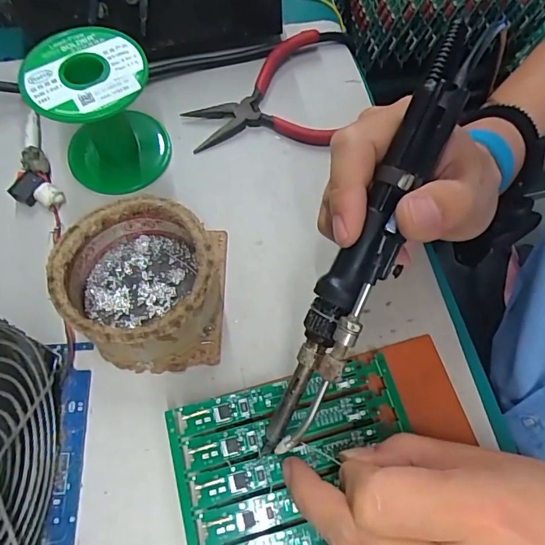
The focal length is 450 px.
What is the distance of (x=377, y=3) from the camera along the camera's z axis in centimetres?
62.8

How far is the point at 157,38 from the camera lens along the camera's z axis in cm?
32.8

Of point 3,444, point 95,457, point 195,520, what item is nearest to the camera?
point 3,444

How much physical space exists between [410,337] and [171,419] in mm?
142

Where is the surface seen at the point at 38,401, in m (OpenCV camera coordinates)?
(-0.113, 0.062, 0.215)

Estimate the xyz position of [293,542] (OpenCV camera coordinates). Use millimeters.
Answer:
(10, 127, 209)

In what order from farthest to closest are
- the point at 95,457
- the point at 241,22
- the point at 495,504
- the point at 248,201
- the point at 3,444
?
the point at 241,22
the point at 248,201
the point at 95,457
the point at 3,444
the point at 495,504

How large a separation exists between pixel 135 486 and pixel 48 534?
0.045 meters

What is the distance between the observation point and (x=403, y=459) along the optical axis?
0.197 meters

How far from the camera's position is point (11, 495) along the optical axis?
0.189m

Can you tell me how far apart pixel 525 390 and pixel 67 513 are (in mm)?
340

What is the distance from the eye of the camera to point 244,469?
22.1 cm

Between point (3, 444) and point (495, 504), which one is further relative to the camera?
point (3, 444)

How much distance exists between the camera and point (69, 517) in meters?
0.222

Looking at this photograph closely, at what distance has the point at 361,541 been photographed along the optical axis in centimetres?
16.6

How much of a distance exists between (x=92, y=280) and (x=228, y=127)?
5.57 inches

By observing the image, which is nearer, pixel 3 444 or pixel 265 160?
pixel 3 444

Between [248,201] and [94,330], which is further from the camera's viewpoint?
[248,201]

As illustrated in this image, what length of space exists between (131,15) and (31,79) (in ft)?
0.325

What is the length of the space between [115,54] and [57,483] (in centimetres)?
23.4

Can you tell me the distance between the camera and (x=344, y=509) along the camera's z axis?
0.581ft

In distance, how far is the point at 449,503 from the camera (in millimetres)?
157

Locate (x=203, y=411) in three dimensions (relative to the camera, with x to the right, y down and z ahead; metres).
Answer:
(-0.036, 0.072, 0.231)
